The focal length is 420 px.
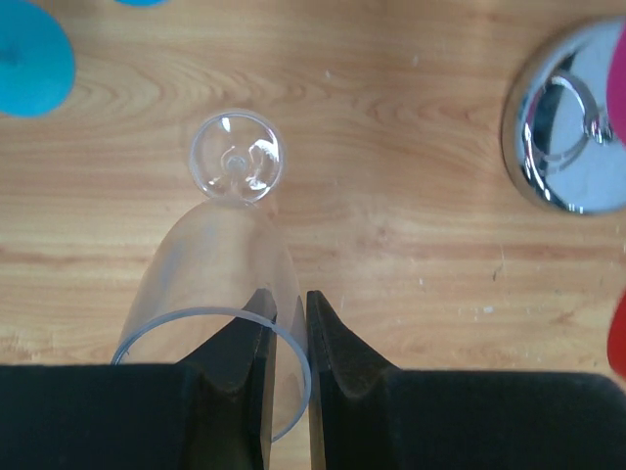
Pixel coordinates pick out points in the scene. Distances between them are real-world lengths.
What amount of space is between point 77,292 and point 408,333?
0.908 feet

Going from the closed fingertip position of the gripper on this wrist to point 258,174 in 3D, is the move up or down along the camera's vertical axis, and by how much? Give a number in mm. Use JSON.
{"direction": "up", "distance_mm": 65}

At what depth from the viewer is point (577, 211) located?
1.113ft

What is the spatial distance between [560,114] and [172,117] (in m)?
0.280

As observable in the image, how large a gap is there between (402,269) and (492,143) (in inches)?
4.75

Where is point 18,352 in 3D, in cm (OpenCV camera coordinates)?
(-24.2, 9.6, 33.1)

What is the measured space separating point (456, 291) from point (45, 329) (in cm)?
34.3

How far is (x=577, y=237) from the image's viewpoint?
1.203ft

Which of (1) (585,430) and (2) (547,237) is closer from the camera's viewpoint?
(1) (585,430)

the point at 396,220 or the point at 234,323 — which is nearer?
the point at 234,323

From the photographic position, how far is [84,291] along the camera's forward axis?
324 mm

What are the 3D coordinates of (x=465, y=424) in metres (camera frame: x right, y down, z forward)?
(0.011, 0.014, 0.032)

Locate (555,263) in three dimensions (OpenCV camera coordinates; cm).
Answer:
(20.9, 2.5, 37.2)

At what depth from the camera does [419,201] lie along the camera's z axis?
33.9 centimetres

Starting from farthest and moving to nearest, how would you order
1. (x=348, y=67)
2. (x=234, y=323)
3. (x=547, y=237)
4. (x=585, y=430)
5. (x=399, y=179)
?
1. (x=547, y=237)
2. (x=399, y=179)
3. (x=348, y=67)
4. (x=234, y=323)
5. (x=585, y=430)

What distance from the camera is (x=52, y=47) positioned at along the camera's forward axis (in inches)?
10.66

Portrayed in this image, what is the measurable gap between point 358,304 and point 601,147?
0.719ft

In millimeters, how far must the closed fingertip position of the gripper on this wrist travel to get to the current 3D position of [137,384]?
117

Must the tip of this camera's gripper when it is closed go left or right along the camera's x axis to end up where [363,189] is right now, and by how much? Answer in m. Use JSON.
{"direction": "right", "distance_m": 0.046}

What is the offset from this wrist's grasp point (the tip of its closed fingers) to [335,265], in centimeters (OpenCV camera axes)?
(2.6, 0.5, 19.7)

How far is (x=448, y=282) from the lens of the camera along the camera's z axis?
363mm

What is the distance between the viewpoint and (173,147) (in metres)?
0.302

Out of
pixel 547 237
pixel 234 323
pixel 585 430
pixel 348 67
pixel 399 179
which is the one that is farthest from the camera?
pixel 547 237

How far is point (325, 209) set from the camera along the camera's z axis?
1.084ft

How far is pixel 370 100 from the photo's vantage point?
31.1 centimetres
